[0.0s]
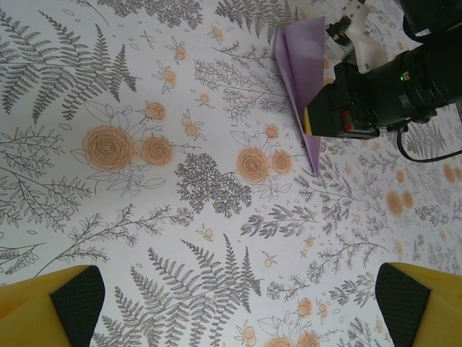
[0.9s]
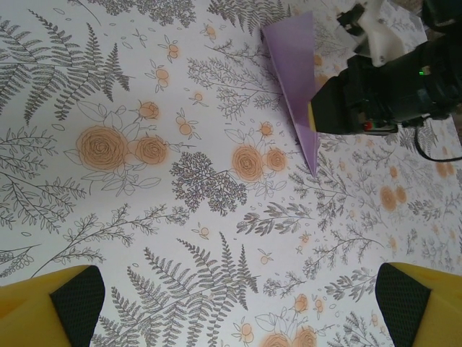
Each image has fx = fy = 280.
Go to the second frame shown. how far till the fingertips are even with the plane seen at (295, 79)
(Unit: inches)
12.4 inches.
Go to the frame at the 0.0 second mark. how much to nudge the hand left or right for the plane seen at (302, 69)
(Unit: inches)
3.5 inches right.
